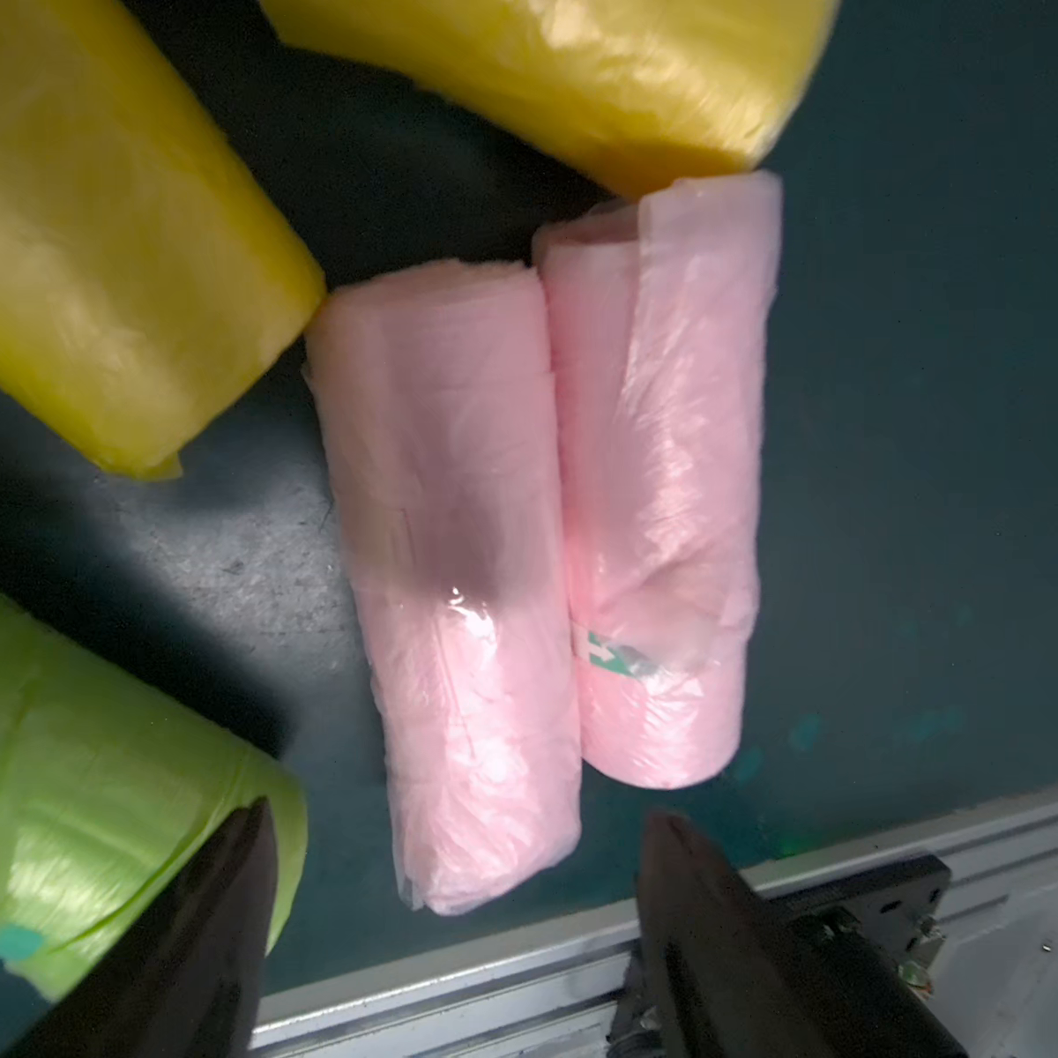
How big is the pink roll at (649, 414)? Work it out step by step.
True size ≈ 13.8 cm
Opposite edges: (634, 784), (659, 192)
Apparent size = √((659 - 634)² + (784 - 192)²) = 593 px
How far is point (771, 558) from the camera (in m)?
0.208
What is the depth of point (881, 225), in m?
0.177
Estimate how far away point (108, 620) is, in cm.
14.2
